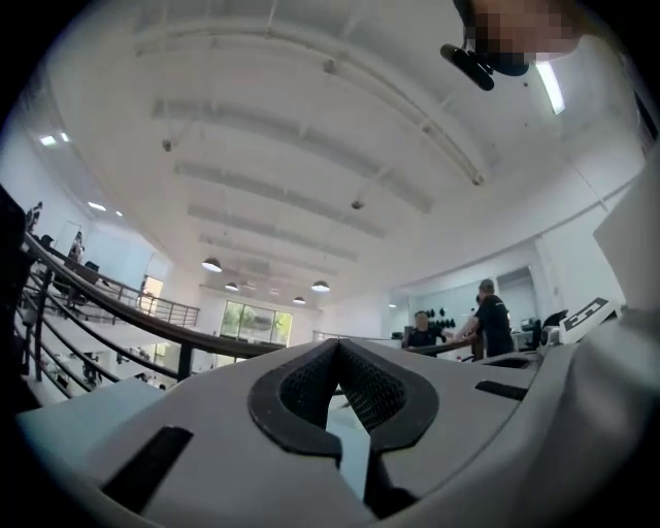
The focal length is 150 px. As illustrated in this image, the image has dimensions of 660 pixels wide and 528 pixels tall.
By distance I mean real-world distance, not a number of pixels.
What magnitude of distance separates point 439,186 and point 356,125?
189.2 cm

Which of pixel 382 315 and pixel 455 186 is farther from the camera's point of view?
pixel 382 315

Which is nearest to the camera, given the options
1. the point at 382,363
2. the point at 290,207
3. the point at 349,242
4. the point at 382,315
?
the point at 382,363

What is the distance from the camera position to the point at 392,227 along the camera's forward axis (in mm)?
3742

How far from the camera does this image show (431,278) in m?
3.029

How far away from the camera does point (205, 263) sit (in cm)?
304.7

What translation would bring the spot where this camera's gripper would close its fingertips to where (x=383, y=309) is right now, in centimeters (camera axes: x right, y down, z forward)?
(124.9, 119.6, 378.8)

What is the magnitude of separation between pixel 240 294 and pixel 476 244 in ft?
23.267

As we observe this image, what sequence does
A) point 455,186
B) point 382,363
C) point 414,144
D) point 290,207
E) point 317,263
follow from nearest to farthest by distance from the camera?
point 382,363, point 414,144, point 455,186, point 290,207, point 317,263

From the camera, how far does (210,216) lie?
11.175 ft

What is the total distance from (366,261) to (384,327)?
2026 millimetres

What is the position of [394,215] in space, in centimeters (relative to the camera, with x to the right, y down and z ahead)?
(135.1, -108.1, 334.9)

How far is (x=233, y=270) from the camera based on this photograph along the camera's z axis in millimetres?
5569

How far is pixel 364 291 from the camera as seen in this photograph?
465.7cm

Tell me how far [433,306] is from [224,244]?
6.790 meters

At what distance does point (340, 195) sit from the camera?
9.921ft

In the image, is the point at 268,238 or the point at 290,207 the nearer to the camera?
the point at 290,207

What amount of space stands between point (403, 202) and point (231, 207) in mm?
3973

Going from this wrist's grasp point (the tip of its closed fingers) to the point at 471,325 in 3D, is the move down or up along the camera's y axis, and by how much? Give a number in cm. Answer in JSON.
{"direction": "down", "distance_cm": 61.7}

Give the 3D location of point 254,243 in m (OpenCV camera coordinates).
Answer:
(-2.481, -0.568, 4.453)

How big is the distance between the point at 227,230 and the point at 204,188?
1.401 meters

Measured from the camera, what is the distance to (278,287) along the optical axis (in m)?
6.127

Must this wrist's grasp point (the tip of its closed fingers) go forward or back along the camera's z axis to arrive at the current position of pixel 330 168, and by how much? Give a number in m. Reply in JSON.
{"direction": "forward", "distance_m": 2.367}

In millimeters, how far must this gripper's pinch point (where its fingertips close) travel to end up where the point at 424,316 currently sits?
2623

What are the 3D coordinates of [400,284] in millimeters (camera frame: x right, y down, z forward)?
(1558, 519, 3534)

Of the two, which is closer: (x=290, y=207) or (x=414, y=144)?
(x=414, y=144)

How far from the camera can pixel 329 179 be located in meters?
2.713
